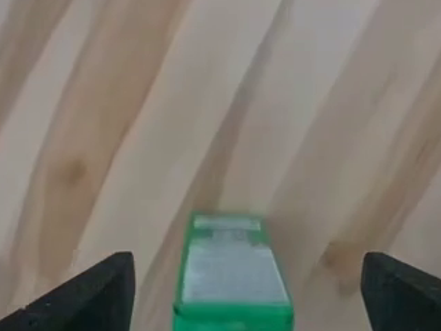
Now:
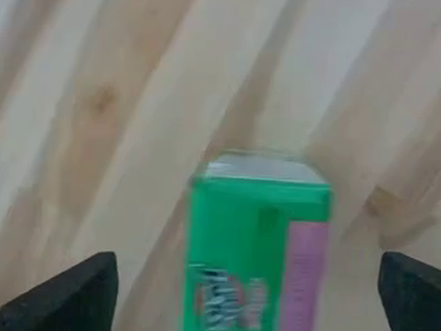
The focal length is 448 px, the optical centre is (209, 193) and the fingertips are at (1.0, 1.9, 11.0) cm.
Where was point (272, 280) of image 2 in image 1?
out of view
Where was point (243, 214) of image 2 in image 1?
out of view
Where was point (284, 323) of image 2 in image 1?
out of view
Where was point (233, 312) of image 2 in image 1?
out of view
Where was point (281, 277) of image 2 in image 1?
out of view
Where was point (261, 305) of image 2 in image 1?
out of view
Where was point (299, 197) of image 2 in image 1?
[267, 315]
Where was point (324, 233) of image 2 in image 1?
out of view
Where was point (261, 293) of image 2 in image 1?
out of view
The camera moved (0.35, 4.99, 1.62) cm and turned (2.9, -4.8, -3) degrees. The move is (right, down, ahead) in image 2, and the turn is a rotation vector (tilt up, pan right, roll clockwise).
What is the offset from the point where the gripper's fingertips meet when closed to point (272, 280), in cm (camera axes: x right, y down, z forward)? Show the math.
Same point in image 1: out of view, so can't triangulate
Estimated depth ≈ 13.2 cm
Right of the camera = (x − centre x) × depth / focal length = (272 − 209) × 13.2 / 448 = 1.9 cm
Down from the camera = (y − centre y) × depth / focal length = (280 − 193) × 13.2 / 448 = 2.6 cm
From the fingertips = (right, down, depth) − fingertips = (1.9, 2.6, 13.2) − (1.0, 1.9, 11.0) = (0.9, 0.7, 2.2) cm
If I closed now, would that point be between the fingertips? no
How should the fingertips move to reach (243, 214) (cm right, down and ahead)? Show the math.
Same point in image 1: out of view, so can't triangulate
Estimated depth ≈ 13.1 cm
Right of the camera = (x − centre x) × depth / focal length = (243 − 209) × 13.1 / 448 = 1.0 cm
Down from the camera = (y − centre y) × depth / focal length = (214 − 193) × 13.1 / 448 = 0.6 cm
From the fingertips = (right, down, depth) − fingertips = (1.0, 0.6, 13.1) − (1.0, 1.9, 11.0) = (0.0, -1.3, 2.1) cm
If I closed now, would that point be between the fingertips? no
